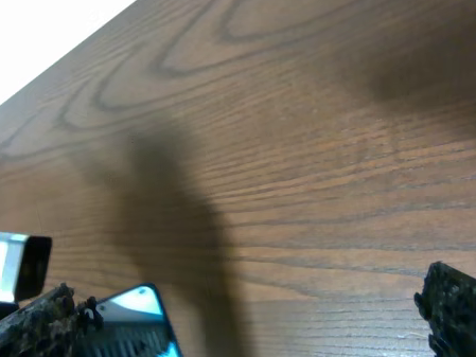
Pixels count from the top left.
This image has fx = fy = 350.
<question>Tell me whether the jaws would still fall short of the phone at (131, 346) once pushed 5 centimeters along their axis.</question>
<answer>Yes.</answer>
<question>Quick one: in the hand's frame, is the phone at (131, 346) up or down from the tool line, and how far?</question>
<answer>Down by 11.8 centimeters.</answer>
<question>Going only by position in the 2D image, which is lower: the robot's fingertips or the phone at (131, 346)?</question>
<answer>The phone at (131, 346).</answer>
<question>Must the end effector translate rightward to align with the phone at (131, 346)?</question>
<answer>No.</answer>
